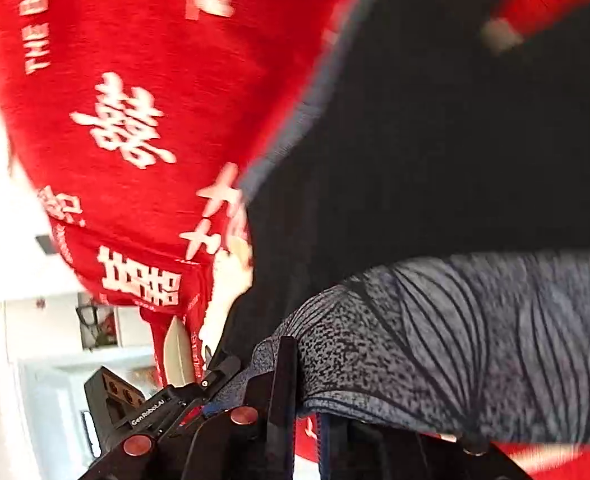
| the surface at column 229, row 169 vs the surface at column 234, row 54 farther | The surface at column 229, row 169 |
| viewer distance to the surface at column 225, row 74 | 39.0 centimetres |
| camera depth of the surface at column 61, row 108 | 45.1 centimetres |
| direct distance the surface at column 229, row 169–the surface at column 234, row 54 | 23.2 centimetres |
